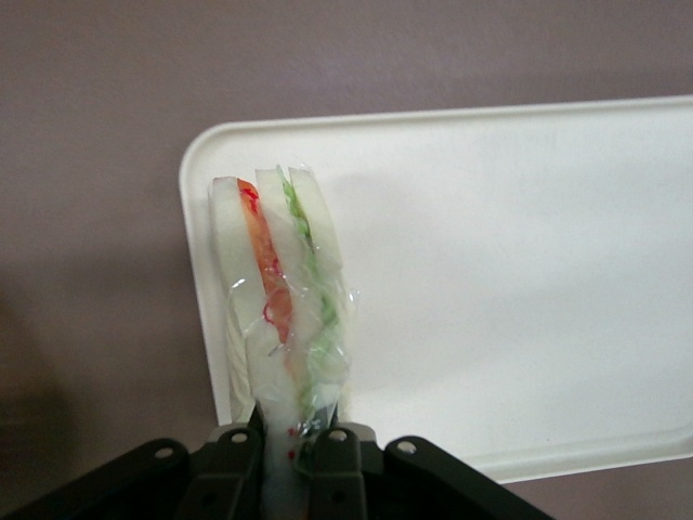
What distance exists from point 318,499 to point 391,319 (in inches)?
8.07

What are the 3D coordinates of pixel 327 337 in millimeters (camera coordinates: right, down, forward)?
(-7, 23, 137)

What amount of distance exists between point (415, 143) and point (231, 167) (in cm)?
11.3

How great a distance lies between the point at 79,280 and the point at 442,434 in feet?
0.88

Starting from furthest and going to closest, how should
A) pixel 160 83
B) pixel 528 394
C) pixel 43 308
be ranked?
pixel 528 394 → pixel 43 308 → pixel 160 83

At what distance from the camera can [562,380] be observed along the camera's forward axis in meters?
0.31

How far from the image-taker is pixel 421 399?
11.88 inches

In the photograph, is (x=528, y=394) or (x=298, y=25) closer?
(x=298, y=25)

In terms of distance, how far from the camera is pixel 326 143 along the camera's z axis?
255mm

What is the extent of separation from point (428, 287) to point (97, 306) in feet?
0.70

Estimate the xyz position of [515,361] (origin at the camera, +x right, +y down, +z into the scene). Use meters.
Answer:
(0.121, 0.069, 0.303)

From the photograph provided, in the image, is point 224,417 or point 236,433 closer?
point 236,433

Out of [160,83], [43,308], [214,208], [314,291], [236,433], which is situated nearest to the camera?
[236,433]

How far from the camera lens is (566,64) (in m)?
0.26

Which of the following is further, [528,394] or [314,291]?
[528,394]

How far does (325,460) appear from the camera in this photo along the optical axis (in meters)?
0.10

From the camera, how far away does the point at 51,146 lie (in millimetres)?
242

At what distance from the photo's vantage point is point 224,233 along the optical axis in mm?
156

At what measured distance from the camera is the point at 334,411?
0.13 meters

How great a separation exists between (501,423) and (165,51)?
334 millimetres

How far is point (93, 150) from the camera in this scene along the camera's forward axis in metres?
0.24

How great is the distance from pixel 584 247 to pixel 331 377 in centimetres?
23.4

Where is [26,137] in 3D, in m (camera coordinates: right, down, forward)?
(-0.185, -0.074, 0.239)
